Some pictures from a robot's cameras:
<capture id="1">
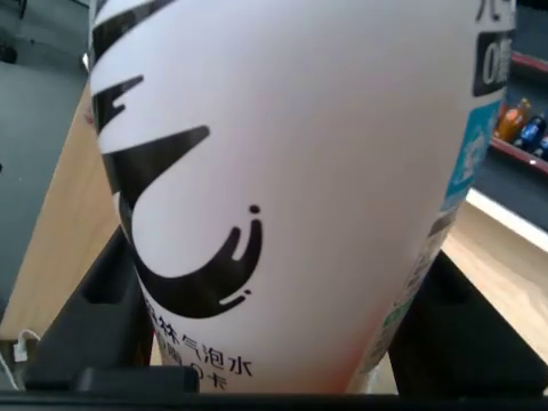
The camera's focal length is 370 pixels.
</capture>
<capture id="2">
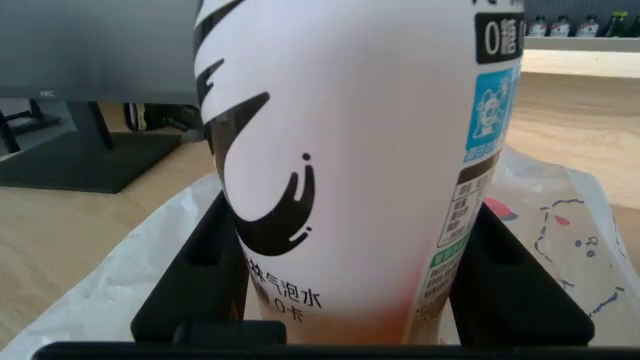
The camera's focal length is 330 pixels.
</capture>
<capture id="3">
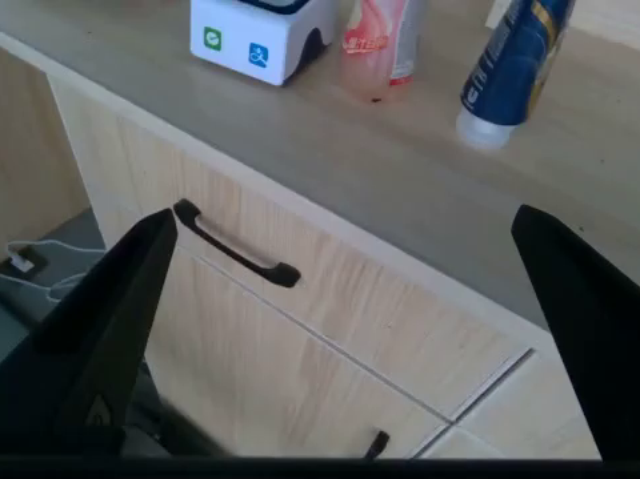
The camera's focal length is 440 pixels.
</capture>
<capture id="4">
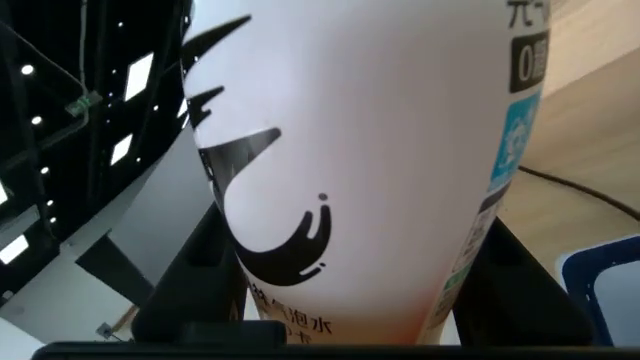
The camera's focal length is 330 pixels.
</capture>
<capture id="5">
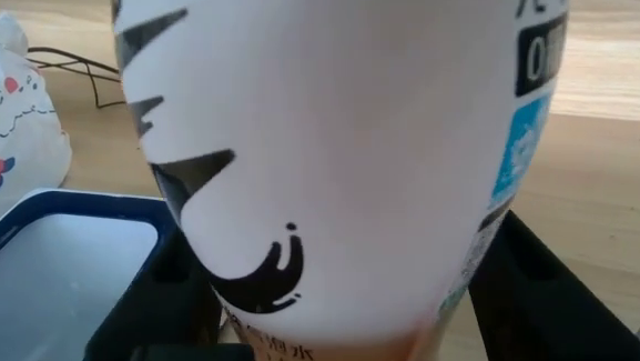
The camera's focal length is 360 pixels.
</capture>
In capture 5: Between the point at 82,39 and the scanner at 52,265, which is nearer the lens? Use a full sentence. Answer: Between the scanner at 52,265 and the point at 82,39, the one more in the foreground is the scanner at 52,265.
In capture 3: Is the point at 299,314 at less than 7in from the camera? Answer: no
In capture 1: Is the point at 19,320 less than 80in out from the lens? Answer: yes
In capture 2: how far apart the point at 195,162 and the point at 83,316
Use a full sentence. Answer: The point at 195,162 and the point at 83,316 are 16.6in apart.
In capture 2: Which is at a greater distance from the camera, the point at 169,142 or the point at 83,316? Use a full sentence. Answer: Measured from the camera, the farther of the point at 169,142 and the point at 83,316 is the point at 169,142.
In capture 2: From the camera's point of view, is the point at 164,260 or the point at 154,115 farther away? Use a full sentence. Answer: When the point at 154,115 and the point at 164,260 are compared by camera distance, the farther is the point at 154,115.
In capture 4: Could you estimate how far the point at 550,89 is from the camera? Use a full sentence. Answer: The range from the camera to the point at 550,89 is 17.4in.
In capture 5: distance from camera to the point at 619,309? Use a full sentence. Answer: The point at 619,309 lies at roughly 7.4in from the camera.
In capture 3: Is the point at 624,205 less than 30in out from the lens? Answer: yes
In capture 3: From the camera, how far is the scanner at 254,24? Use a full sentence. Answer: From where the picture was taken, the scanner at 254,24 is about 13.6in away.
